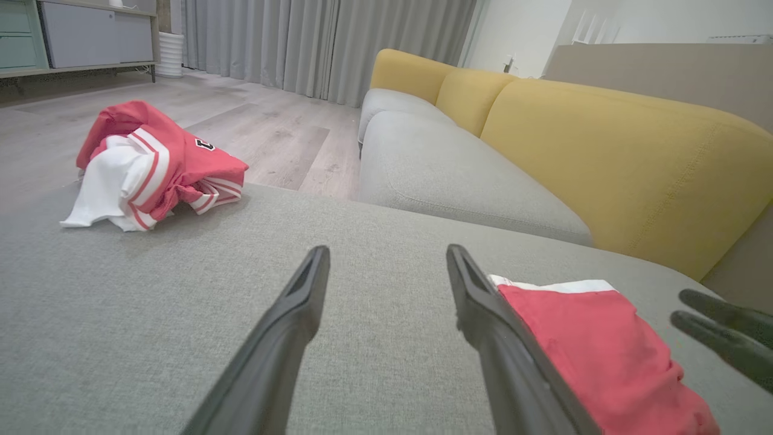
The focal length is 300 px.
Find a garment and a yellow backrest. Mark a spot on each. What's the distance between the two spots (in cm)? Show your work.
Garment: pixel (154, 168), depth ≈ 26.7 cm
Yellow backrest: pixel (653, 164), depth ≈ 66.9 cm
Offset across the image ≈ 84.7 cm
Depth offset = 66.9 − 26.7 = 40.2 cm
Total distance = √(offset across the image² + depth offset²) = √(84.7² + 40.2²) = 93.8 cm
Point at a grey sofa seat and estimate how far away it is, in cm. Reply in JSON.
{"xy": [433, 173], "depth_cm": 73.6}
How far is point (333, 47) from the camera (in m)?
3.250
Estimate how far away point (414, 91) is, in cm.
267.3
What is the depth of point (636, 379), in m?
0.212
